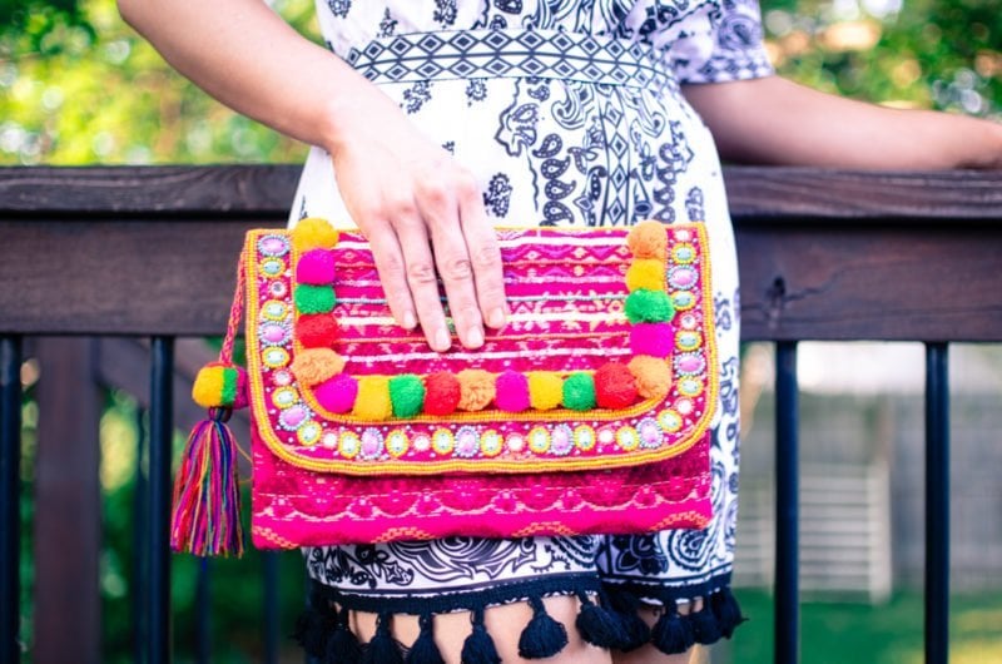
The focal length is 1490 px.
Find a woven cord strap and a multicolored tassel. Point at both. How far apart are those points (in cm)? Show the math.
Woven cord strap: pixel (234, 312), depth ≈ 94.4 cm
Multicolored tassel: pixel (208, 492), depth ≈ 94.4 cm
Difference in the image plane ≈ 11.6 cm
Depth difference = 94.4 - 94.4 = 0.0 cm
Straight-line distance = sqrt(difference in the image plane^2 + depth difference^2) = sqrt(11.6^2 + 0.0^2) = 11.6 cm
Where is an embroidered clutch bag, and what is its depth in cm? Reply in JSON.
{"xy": [461, 411], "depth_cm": 89.7}
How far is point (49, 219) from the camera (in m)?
1.174
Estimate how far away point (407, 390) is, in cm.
88.8
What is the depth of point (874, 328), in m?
1.192
